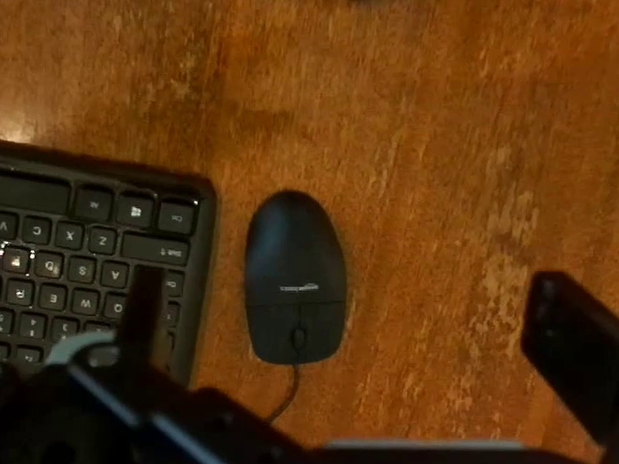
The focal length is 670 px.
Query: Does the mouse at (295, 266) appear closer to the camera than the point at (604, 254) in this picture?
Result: Yep
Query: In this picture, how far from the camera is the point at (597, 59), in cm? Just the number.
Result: 41.8
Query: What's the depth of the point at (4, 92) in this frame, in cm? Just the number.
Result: 35.9
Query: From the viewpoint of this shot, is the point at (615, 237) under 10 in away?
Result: Nope
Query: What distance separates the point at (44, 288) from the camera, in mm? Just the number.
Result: 374
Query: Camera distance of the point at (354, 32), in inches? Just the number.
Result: 15.3
